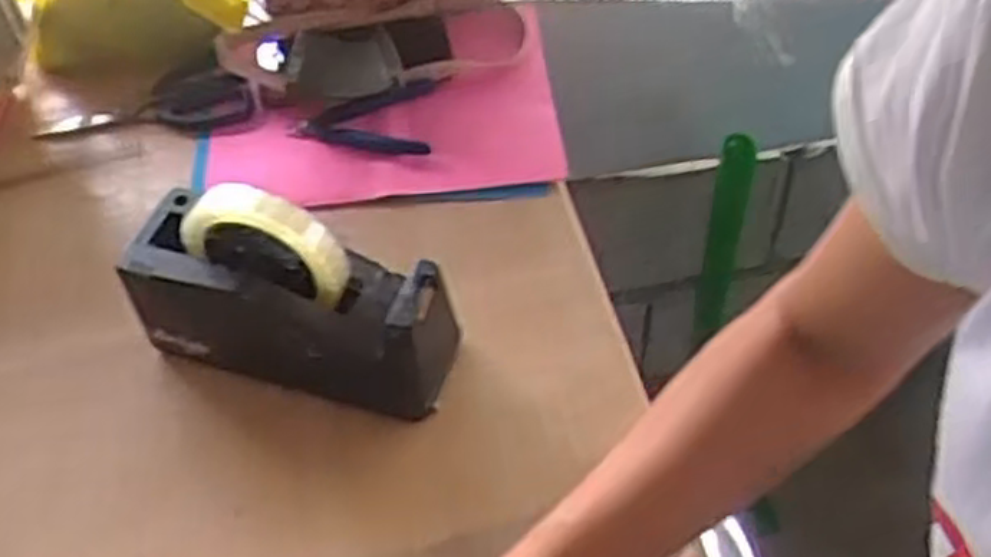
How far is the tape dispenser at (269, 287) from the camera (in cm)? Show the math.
Endpoints: (124, 252), (458, 348)
Real size ≈ 21.8 cm
Apparent size = sqrt((458 - 124)^2 + (348 - 252)^2) = 348 px
Focal length ≈ 1030 px
Depth = focal length * real size / apparent size = 1030 * 21.8 / 348 = 64.5 cm
